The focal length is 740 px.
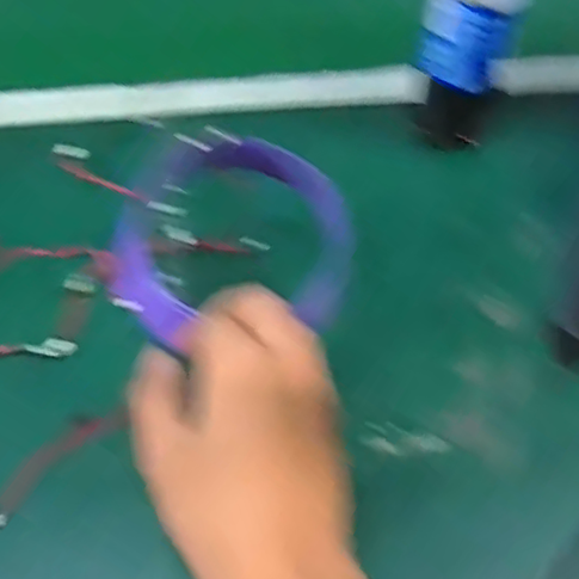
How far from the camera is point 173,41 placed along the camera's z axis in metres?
1.016

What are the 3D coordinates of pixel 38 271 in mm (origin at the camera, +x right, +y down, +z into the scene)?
(-165, -14, 520)

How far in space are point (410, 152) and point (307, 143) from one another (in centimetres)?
8.5

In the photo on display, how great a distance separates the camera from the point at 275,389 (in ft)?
1.084

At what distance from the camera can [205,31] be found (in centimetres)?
100.8

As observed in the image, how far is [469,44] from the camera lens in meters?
0.492

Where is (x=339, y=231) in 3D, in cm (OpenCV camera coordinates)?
(3.0, -3.5, 43.8)

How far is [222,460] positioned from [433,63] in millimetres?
324

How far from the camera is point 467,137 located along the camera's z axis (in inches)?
22.97

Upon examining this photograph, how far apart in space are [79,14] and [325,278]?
680 mm

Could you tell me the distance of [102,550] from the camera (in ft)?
1.460

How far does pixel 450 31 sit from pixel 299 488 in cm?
33.0

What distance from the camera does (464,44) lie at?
0.493 m

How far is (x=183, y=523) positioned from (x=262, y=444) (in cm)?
4.3

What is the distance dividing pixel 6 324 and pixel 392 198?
0.291 m

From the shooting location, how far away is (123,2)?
958 mm

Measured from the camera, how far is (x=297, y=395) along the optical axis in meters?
0.331

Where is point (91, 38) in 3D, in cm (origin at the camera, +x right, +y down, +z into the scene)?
(-26.1, -33.2, 97.9)
